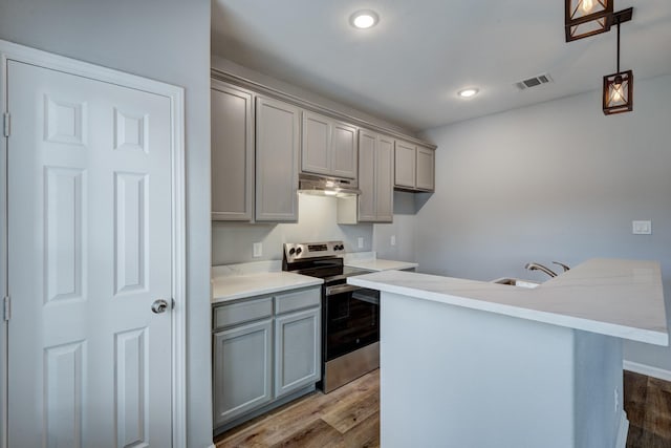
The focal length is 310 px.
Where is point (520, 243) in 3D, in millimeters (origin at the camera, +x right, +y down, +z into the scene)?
(2022, 218, 3352)

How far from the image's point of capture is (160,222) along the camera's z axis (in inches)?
62.5

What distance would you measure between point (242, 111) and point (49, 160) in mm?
1197

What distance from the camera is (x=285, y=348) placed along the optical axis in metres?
2.21

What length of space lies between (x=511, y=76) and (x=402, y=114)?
4.02ft

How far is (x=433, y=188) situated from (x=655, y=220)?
81.6 inches

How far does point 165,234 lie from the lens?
160 centimetres

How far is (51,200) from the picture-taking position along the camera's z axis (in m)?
1.31

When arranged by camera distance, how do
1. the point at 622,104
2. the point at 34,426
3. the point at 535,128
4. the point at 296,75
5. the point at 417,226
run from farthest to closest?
the point at 417,226, the point at 535,128, the point at 296,75, the point at 622,104, the point at 34,426

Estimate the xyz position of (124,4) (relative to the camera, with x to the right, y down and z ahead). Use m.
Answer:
(-1.01, -1.05, 1.46)

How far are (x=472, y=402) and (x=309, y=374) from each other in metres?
1.47

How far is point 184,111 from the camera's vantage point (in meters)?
1.65

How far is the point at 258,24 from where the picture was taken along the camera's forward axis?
1971mm

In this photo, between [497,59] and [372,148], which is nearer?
[497,59]

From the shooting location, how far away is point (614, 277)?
1335 mm

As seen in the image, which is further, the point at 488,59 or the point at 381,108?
the point at 381,108

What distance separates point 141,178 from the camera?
152 cm

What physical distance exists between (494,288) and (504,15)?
171cm

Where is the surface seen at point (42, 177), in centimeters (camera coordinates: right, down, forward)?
(-123, -19, 129)

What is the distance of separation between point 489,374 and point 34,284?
6.06ft

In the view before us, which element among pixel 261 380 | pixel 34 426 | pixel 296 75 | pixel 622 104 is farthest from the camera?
pixel 296 75

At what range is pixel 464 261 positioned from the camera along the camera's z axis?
377cm

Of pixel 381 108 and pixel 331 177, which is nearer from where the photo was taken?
pixel 331 177
